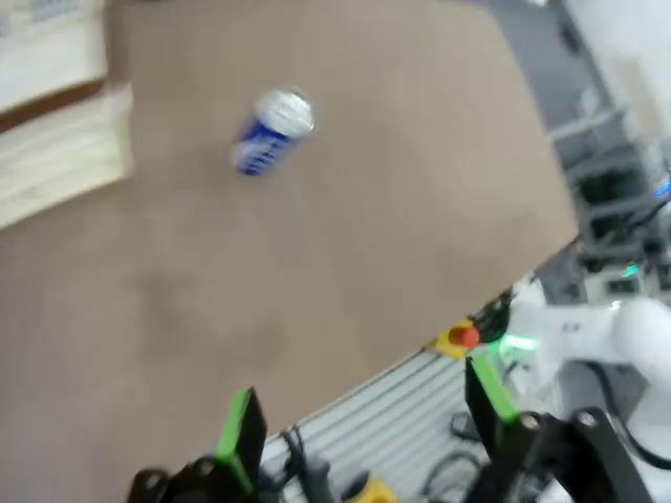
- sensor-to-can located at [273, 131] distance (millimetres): 326
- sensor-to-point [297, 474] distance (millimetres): 542
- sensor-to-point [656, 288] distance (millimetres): 1884
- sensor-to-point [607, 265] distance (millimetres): 2166
